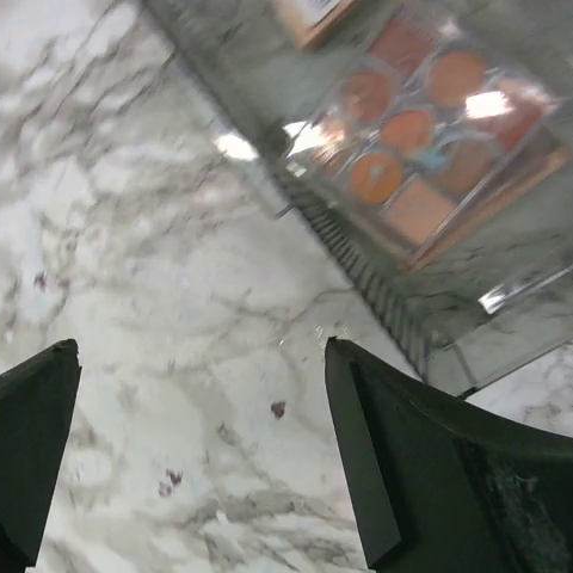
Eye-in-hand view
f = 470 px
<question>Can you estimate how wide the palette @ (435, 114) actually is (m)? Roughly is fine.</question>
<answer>0.07 m</answer>
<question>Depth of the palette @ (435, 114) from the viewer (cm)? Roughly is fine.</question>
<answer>16 cm</answer>
